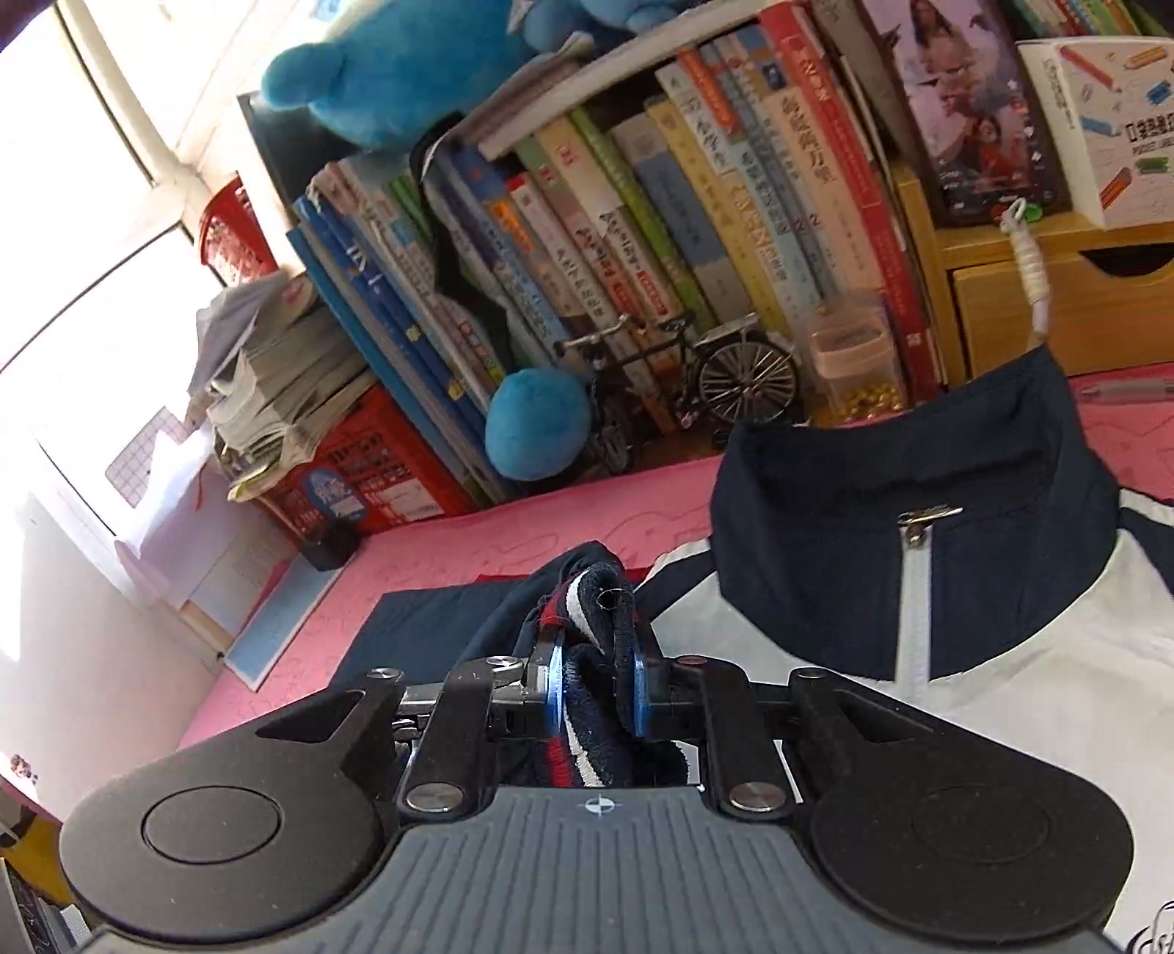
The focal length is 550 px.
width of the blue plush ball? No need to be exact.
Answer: 7 centimetres.
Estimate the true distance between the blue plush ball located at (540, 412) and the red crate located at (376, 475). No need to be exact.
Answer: 21 centimetres.
